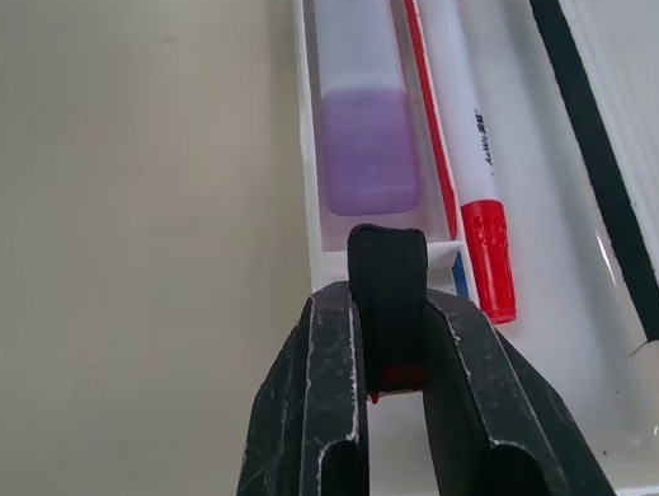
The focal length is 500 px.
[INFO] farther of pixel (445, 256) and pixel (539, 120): pixel (539, 120)
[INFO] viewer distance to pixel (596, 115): 142 mm
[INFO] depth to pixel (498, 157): 148 mm
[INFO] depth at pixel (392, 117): 138 mm
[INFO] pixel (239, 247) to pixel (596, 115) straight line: 109 mm
